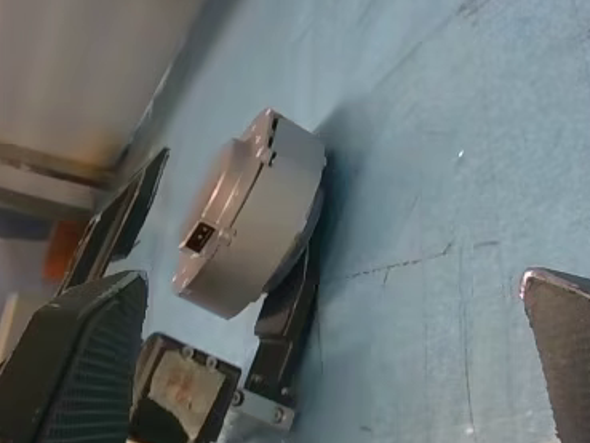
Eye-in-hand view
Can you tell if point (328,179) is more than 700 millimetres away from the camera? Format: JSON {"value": false}
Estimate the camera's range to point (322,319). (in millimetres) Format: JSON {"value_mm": 287}
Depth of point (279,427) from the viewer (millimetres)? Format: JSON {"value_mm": 298}
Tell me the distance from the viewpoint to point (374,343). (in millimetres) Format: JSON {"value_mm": 244}
